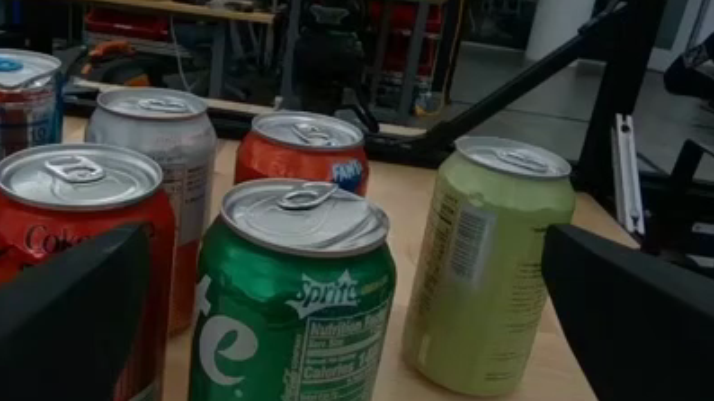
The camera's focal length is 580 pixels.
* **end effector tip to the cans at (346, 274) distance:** 68 mm.
